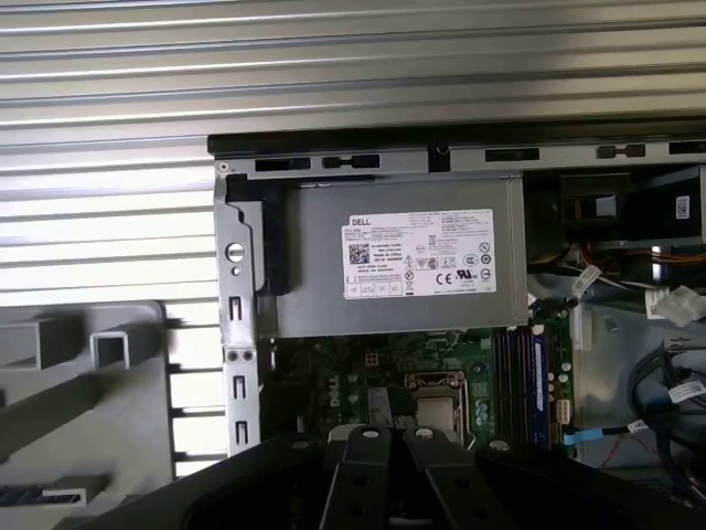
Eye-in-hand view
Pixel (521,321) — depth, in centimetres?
22.5 cm
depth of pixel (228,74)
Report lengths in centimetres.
37.1 cm
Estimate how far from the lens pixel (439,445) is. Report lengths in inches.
4.3 in
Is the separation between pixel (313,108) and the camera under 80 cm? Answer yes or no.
yes
